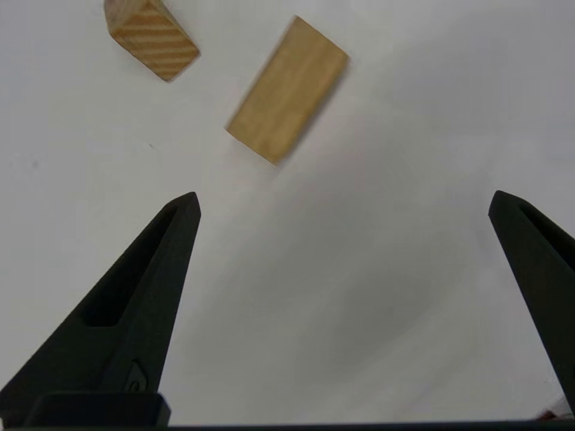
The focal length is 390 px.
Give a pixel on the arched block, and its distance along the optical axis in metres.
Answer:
(287, 90), 0.173 metres

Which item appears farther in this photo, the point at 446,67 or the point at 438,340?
the point at 438,340

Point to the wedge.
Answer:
[151, 37]

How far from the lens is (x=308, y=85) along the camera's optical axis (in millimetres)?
171

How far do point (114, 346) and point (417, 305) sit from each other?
7.72 inches

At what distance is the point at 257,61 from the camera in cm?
20.2

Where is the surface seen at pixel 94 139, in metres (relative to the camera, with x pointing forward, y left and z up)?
(0.225, 0.107, 0.042)

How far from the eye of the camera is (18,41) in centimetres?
21.4

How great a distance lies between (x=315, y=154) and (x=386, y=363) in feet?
0.466

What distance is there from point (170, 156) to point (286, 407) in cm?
18.2

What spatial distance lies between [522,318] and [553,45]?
0.509 ft

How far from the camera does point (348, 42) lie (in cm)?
19.3

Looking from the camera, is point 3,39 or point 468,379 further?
point 468,379

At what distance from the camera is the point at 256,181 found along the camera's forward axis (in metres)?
0.220

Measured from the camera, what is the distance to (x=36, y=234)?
0.810 feet

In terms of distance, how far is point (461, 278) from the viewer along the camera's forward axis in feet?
0.728

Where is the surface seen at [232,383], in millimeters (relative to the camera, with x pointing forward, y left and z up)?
(263, 37, -113)

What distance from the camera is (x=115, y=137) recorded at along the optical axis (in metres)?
0.223

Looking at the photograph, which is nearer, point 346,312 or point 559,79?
point 559,79
